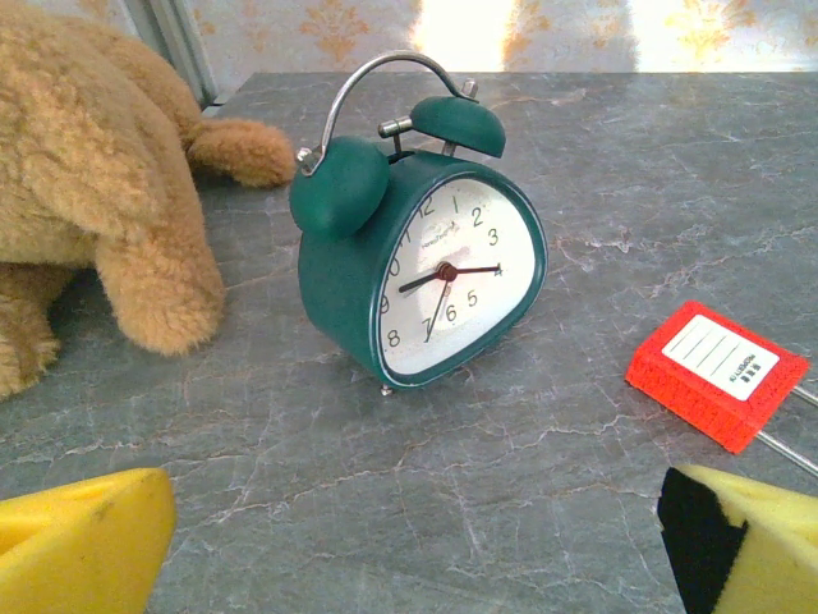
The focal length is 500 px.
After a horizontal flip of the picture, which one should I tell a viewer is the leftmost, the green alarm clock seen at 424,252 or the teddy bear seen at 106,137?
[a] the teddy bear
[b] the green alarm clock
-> [b]
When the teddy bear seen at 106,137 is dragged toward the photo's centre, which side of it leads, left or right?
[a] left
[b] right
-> [b]
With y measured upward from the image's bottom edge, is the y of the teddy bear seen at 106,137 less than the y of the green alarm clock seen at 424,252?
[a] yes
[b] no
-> [b]
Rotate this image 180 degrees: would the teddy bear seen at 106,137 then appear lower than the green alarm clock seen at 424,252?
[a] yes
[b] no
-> [a]
